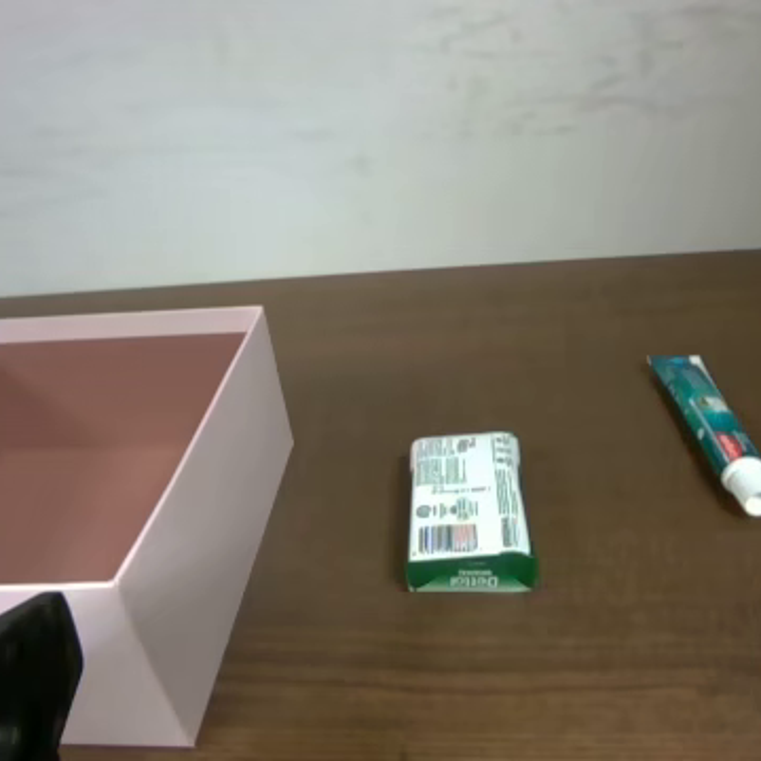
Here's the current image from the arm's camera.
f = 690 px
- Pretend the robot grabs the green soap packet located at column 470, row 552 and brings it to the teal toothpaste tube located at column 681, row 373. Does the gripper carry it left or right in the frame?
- right
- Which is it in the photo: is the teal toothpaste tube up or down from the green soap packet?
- up
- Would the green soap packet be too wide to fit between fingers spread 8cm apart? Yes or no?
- no
